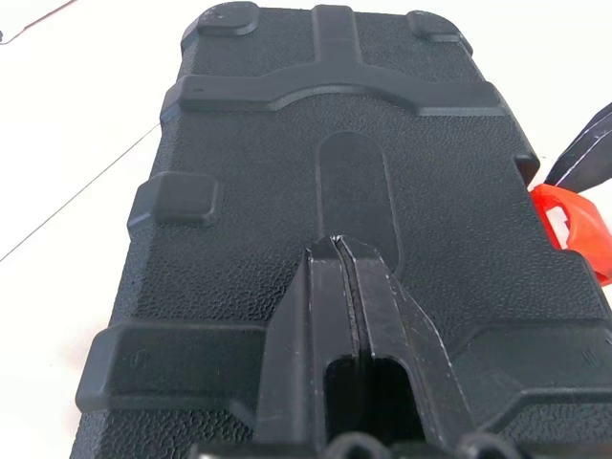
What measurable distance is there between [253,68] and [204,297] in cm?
8.5

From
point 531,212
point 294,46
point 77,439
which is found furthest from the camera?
point 294,46

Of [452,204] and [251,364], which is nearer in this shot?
[251,364]

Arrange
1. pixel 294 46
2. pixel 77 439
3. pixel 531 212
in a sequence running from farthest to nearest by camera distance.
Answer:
pixel 294 46 → pixel 531 212 → pixel 77 439

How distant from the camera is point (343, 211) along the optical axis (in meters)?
0.10

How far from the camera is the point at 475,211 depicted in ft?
0.35

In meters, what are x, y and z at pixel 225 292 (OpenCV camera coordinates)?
(-0.019, 0.014, 0.090)

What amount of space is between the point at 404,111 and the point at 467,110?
0.02 m

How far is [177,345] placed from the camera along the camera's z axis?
8.3 cm

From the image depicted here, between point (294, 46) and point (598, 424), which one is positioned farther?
point (294, 46)

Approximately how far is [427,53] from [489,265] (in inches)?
3.60

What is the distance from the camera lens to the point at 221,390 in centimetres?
7.7

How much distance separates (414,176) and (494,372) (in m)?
0.06

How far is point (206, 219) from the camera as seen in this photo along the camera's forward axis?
0.330 feet

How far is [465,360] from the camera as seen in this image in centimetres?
8.2

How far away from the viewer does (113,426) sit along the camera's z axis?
0.07 m

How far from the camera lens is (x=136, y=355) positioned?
0.272ft

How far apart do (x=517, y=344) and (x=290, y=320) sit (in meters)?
0.06

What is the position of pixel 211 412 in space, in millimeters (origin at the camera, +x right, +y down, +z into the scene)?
(-19, 36, 76)

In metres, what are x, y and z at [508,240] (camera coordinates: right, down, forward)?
(0.055, 0.002, 0.102)

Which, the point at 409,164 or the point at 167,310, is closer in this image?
the point at 167,310

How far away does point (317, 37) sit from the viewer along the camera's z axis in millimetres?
144

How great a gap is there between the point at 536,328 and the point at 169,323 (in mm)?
86
